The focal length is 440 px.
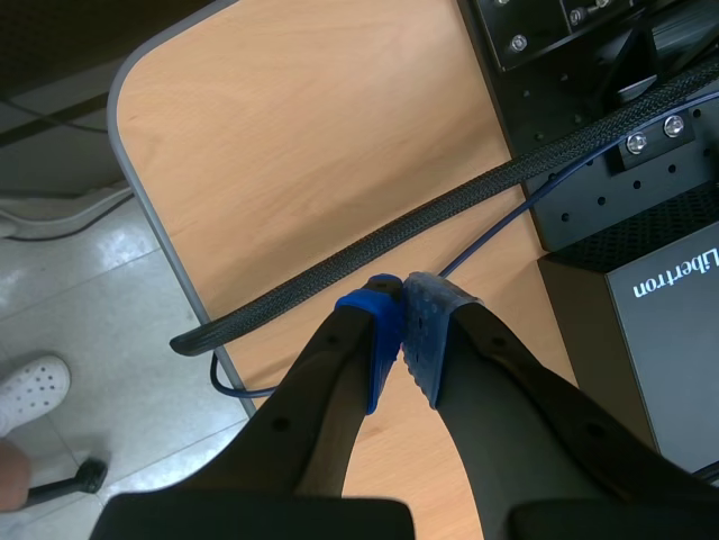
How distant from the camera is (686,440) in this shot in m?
0.273

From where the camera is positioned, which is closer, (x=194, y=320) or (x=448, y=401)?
(x=448, y=401)

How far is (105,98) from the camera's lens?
0.504 metres

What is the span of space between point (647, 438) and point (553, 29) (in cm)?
26.7

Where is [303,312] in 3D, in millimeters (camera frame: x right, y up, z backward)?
(-41, -24, -307)

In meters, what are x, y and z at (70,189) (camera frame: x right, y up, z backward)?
(-0.562, 0.170, -0.840)

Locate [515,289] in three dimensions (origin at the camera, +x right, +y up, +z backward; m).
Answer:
(0.112, -0.009, -0.324)

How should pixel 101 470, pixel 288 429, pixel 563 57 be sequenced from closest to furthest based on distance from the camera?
pixel 288 429 < pixel 563 57 < pixel 101 470

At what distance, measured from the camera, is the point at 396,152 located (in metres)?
0.302

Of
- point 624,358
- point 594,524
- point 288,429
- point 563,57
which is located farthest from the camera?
point 563,57

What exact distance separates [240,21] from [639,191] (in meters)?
0.301

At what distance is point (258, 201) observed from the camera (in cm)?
29.5

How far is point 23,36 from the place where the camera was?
0.383m

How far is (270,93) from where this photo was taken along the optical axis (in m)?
0.287

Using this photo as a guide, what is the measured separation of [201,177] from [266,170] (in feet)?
0.140

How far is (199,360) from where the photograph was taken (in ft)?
3.327

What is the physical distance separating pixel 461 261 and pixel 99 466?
41.59 inches

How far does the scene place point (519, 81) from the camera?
0.297 metres

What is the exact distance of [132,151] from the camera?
282mm

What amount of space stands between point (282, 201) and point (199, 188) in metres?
0.055

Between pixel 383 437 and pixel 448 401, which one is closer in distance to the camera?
pixel 448 401

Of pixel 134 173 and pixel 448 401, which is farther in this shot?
pixel 134 173

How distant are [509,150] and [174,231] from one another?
0.236 meters
